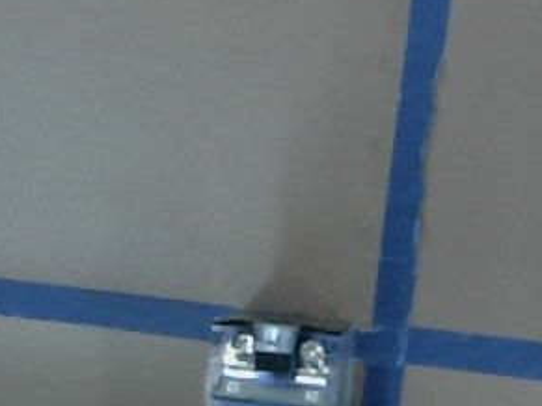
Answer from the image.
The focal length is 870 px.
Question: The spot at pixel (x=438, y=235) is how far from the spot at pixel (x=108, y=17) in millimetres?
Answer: 101 millimeters

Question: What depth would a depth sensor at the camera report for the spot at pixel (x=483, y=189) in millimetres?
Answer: 218 millimeters

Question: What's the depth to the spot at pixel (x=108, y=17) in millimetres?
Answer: 219 millimeters

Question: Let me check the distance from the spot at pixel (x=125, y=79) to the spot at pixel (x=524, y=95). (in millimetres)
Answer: 101 millimeters

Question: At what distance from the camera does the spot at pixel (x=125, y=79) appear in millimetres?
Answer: 220 millimeters

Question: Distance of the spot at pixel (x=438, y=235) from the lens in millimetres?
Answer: 220 millimeters

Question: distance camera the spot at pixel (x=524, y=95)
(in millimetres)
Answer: 214 millimeters

